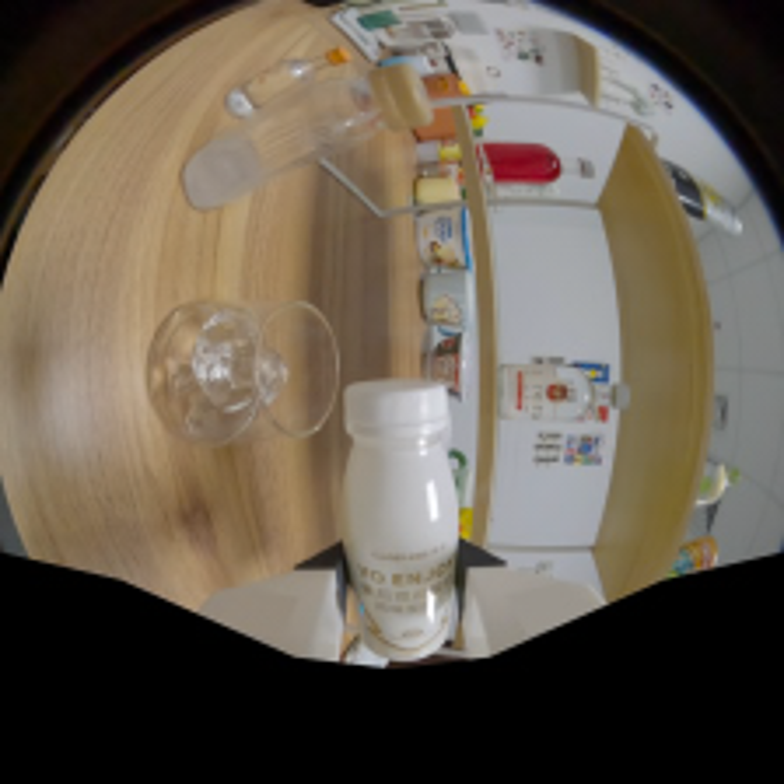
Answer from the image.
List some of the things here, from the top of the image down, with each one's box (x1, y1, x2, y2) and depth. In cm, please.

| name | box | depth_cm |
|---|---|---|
| wooden shelf | [452, 108, 497, 546] | 16.2 |
| red bottle | [483, 144, 564, 186] | 16.6 |
| yellow container | [438, 144, 462, 161] | 54.6 |
| yellow container | [413, 178, 462, 203] | 54.3 |
| clear wine glass | [147, 301, 340, 444] | 11.3 |
| clear bottle with label | [500, 364, 598, 420] | 18.0 |

